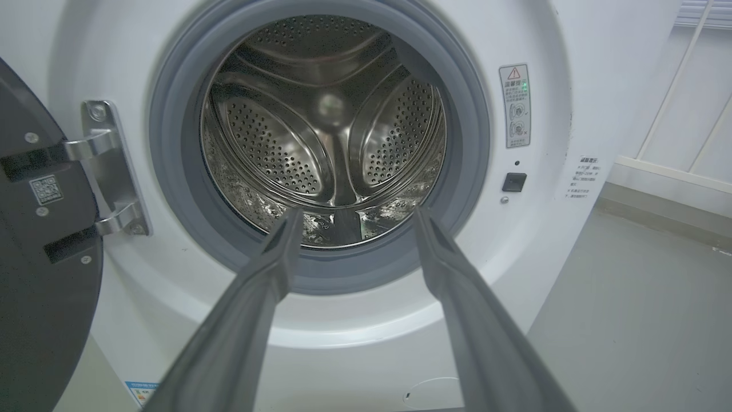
camera proximity the surface at x=299, y=160 vs the surface at x=621, y=73 ... The surface at x=621, y=73
camera proximity the surface at x=445, y=364 vs the surface at x=88, y=107 ... The surface at x=88, y=107
camera proximity the surface at x=291, y=309 vs the surface at x=109, y=395 ... The surface at x=291, y=309
camera range to the surface at x=373, y=266 ... 36.8 cm
direct distance the surface at x=445, y=364–the surface at x=109, y=395 ... 60.0 cm
